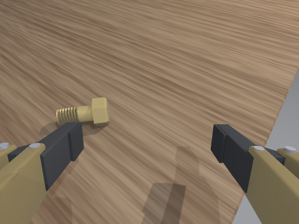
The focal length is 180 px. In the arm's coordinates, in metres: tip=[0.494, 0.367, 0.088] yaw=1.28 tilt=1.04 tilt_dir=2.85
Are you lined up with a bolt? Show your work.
Bolt: pixel (86, 113)
Going straight down, the gripper lands at: (147, 162)
Gap right in the picture ≈ -0.058 m
Gap up in the picture ≈ 0.041 m
Picture right, in the arm's axes = (cos(yaw), sin(yaw)) = (cos(1.28), sin(1.28)) = (0.287, 0.958)
Picture up, in the arm's axes = (-sin(yaw), cos(yaw)) = (-0.958, 0.287)
Move = gap right × picture right + gap up × picture up = -0.058 × (0.287, 0.958) + 0.041 × (-0.958, 0.287) = (-0.056, -0.044) m
Goal = tip + move = (0.494, 0.367) + (-0.056, -0.044) = (0.438, 0.323) m
Length of the move = √((-0.056)² + (-0.044)²) = 0.071 m
Lined up (within 0.02 m)? 0.071 ≥ 0.02, so no
